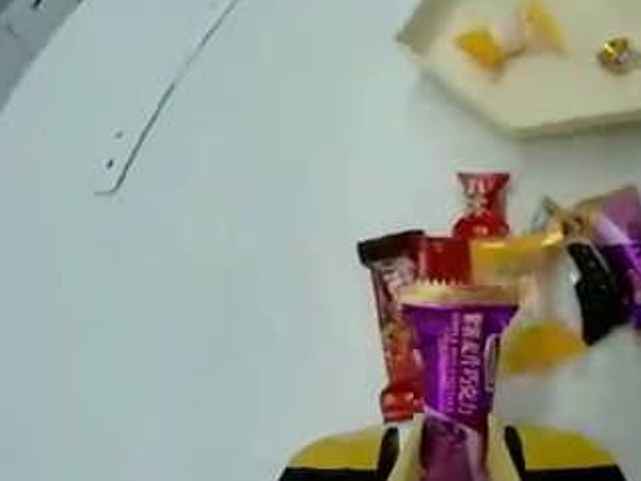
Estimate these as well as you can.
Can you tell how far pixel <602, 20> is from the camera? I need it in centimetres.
25.4 cm
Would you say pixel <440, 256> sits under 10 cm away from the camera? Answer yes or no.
no
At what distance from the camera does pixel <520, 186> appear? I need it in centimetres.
22.5 cm
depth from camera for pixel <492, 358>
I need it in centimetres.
12.8 cm
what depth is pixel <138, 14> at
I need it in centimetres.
54.5 cm
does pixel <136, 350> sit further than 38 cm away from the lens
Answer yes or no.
no
